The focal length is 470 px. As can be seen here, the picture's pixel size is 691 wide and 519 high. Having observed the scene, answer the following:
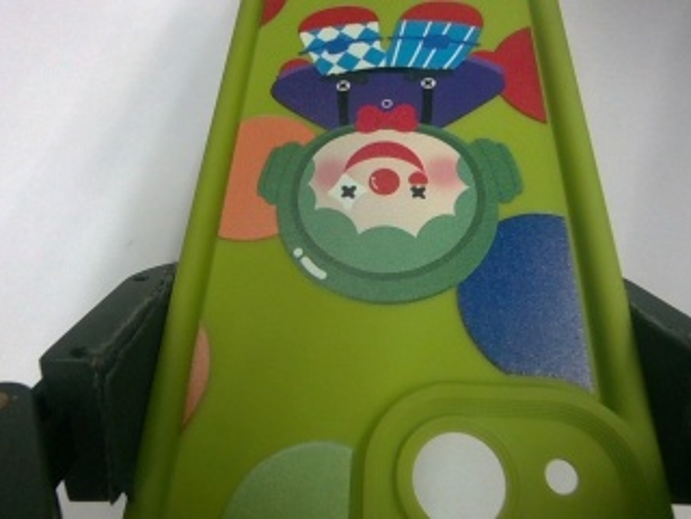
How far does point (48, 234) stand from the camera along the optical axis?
180 millimetres

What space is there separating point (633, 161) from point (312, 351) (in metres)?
0.173

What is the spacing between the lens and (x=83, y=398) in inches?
2.28

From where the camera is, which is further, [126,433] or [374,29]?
[374,29]

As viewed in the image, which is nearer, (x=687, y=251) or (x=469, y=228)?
(x=469, y=228)

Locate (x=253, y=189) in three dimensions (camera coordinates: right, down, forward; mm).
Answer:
(-16, -12, 80)

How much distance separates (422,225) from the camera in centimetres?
7.3

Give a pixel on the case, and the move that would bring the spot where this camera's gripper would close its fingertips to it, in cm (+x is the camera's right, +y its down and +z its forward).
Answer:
(389, 325), offset (0.0, 0.3, -4.5)

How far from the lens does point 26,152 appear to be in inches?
7.60

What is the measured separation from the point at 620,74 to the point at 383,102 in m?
0.164

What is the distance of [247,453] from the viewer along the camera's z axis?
6.2 centimetres

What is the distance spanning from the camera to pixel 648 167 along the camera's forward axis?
18.3 centimetres

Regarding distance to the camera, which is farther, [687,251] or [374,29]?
[687,251]

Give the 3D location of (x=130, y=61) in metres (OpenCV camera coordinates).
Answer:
(-0.098, -0.090, 0.207)

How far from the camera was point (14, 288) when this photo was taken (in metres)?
0.173

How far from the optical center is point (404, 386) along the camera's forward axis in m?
0.064

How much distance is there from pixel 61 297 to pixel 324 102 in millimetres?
141
